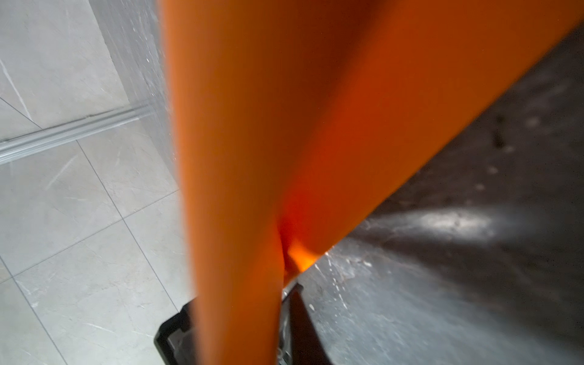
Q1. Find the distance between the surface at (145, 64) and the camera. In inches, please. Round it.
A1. approximately 9 in

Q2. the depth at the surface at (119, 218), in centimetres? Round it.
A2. approximately 63 cm

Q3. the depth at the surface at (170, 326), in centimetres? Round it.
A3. approximately 16 cm

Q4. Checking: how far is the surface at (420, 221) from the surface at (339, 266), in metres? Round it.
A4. approximately 0.06 m

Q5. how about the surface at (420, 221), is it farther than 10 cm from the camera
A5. no

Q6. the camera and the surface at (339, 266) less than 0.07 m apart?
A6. no

